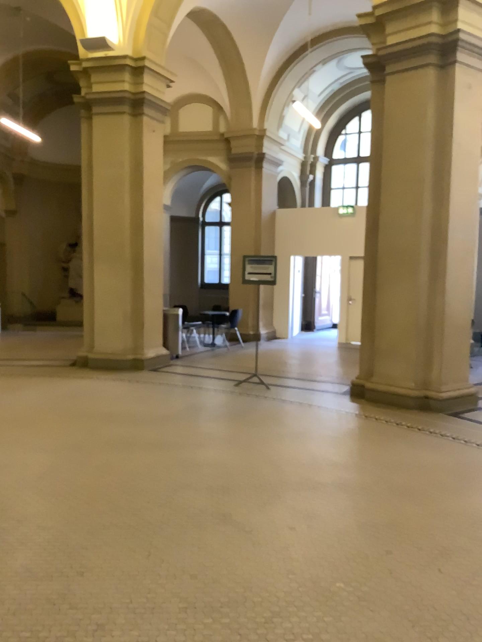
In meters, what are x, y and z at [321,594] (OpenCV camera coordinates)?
(0.40, 1.38, 2.65)

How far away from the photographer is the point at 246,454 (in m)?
4.60

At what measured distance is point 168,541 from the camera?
3.12m

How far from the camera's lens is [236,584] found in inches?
107

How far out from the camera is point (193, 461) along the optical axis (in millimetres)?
4391

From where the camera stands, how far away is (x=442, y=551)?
3.08m

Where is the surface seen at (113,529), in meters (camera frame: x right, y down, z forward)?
(-0.76, 1.30, 3.25)

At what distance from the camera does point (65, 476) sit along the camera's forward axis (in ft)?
13.2

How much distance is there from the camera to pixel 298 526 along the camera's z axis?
334cm

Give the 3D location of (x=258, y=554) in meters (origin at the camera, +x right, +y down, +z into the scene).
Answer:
(0.10, 1.34, 3.01)

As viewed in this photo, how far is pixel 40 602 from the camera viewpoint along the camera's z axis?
2541 mm

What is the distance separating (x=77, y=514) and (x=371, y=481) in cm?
212

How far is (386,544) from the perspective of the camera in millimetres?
3154

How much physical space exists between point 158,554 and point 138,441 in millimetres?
1902
